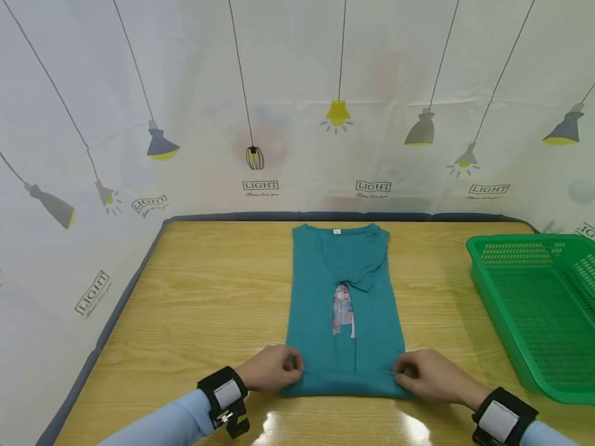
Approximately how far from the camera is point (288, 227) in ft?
2.814

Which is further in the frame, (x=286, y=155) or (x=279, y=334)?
(x=286, y=155)

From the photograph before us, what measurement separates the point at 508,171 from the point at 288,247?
1.849 feet

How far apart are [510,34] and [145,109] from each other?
26.51 inches

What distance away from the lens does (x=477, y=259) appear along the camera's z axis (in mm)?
621

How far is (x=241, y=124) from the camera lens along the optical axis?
679 mm

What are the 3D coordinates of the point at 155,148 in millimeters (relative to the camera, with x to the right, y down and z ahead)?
(-301, -176, 668)

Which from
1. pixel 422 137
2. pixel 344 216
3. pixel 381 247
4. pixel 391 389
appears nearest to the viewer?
pixel 391 389

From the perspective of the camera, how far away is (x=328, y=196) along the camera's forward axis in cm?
83.7

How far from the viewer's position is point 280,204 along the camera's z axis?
86.1 cm

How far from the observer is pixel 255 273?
0.746m

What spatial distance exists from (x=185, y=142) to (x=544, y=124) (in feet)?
2.473

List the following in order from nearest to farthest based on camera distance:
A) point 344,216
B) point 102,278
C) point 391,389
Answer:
1. point 391,389
2. point 102,278
3. point 344,216

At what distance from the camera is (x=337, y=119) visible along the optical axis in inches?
26.16

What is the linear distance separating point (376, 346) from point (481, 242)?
1.074 ft

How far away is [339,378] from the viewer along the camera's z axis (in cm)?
55.3

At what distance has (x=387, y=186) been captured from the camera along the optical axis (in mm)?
790

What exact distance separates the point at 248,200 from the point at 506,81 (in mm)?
639

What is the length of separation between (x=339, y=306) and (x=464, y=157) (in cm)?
47.6

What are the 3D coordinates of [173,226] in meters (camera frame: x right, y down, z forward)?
(-0.346, 0.011, 0.879)

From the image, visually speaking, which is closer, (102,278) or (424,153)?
(102,278)

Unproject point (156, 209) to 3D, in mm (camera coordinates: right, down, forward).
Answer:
(-368, -38, 825)

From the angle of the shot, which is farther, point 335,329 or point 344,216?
point 344,216
